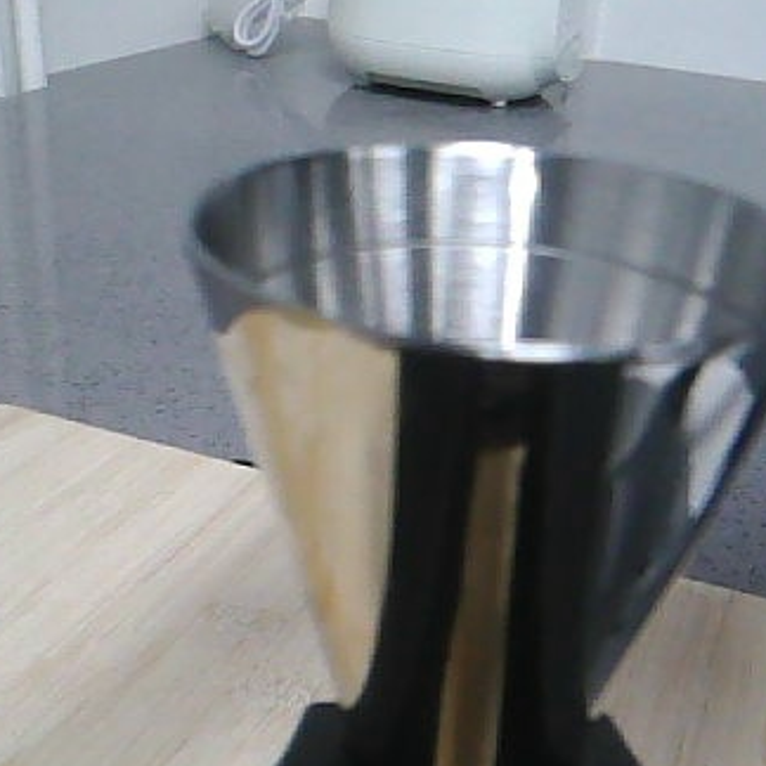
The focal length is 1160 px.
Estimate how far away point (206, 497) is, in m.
0.337
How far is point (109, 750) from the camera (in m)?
0.243
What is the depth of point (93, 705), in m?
0.254
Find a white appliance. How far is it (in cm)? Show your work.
Location: (455, 17)
Edges: (329, 22), (582, 22)
Size in the image = 582 - 329 = 253 px
Real size: about 21.4 cm
Depth = focal length * real size / size in the image = 1160 * 21.4 / 253 = 98.1 cm
